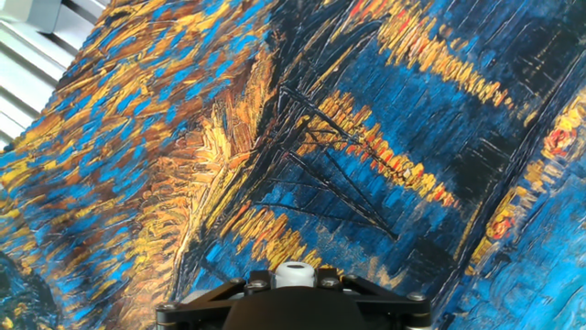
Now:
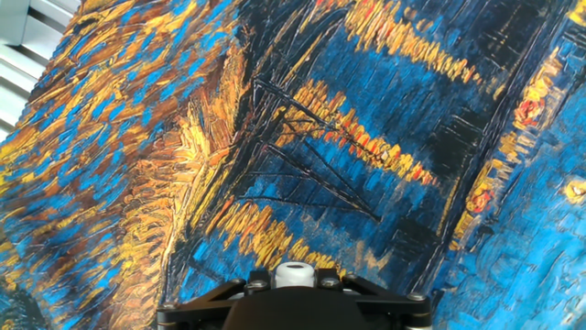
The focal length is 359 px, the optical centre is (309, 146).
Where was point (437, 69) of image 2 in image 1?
[468, 90]
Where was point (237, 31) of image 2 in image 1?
[267, 36]
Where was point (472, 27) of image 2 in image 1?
[508, 50]
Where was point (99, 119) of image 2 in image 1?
[123, 113]
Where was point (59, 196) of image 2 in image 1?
[79, 186]
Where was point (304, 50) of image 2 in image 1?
[333, 61]
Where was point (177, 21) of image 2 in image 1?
[208, 21]
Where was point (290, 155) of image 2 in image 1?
[310, 165]
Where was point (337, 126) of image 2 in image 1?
[360, 139]
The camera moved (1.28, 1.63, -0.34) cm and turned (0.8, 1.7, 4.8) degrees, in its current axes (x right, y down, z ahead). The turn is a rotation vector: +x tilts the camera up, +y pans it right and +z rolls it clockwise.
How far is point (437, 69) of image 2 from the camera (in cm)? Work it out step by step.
Same point in image 1: (468, 90)
Lens distortion: small
Corrected for the turn = (468, 90) rotated by (-0.8, -1.7, -4.8) degrees = (450, 83)
Shift in y = 83 - 69 = 14 px
Pixels from centre = 83 - 146 = -63 px
Depth = (focal length * move down - pixels from centre * move ahead) / shift = (359 * 1.63 - (-63) * (-0.34)) / 14 = (585.17 - 21.42) / 14 = 563.75 / 14 = 40.3 cm
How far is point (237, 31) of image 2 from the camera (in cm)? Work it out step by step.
Same point in image 1: (267, 36)
Lens distortion: small
Corrected for the turn = (267, 36) rotated by (-0.8, -1.7, -4.8) degrees = (248, 45)
Shift in y = 45 - 31 = 14 px
Pixels from centre = 45 - 146 = -101 px
Depth = (focal length * move down - pixels from centre * move ahead) / shift = (359 * 1.63 - (-101) * (-0.34)) / 14 = (585.17 - 34.34) / 14 = 550.83 / 14 = 39.3 cm
